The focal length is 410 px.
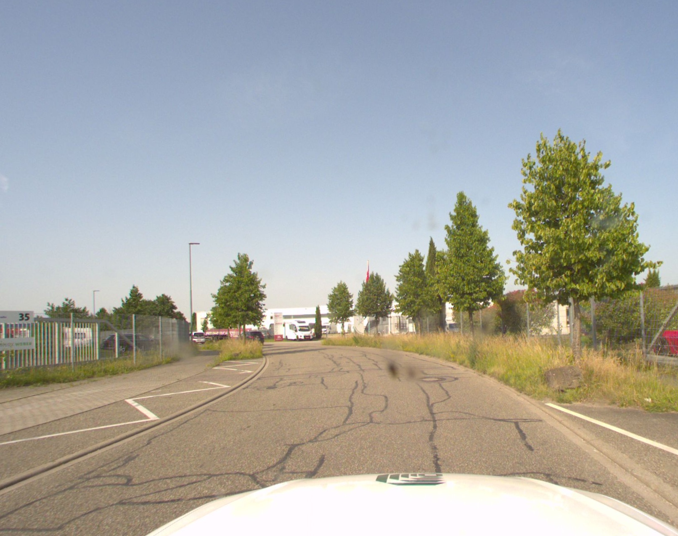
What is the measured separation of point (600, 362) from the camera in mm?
7660

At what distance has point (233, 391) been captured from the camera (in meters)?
10.7

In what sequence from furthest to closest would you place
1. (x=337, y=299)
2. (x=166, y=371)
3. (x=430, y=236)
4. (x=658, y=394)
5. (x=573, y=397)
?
1. (x=337, y=299)
2. (x=430, y=236)
3. (x=166, y=371)
4. (x=573, y=397)
5. (x=658, y=394)

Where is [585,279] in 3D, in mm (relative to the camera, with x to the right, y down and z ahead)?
(4915, 190, 7497)

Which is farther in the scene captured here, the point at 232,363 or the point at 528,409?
the point at 232,363

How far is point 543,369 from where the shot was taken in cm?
820

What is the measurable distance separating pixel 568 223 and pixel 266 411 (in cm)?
714

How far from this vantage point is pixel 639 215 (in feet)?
23.2

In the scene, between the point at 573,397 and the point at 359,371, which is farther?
the point at 359,371

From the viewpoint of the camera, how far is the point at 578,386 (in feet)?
23.0

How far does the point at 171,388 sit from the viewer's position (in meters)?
11.2

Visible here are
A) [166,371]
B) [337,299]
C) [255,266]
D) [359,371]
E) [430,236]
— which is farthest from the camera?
[337,299]

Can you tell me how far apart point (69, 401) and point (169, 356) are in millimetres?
10334

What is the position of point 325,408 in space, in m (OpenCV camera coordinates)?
(-0.21, 2.53, 7.33)

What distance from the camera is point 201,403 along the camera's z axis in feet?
29.3

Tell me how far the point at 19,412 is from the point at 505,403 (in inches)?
364

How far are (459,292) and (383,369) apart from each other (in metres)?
4.34

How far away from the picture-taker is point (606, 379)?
264 inches

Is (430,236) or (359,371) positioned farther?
(430,236)

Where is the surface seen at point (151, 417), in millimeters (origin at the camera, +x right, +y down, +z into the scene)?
(-3350, 2704, 7795)

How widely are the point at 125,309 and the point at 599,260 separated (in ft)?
197

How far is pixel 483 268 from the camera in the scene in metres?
15.2

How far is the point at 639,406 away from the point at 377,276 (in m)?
25.9
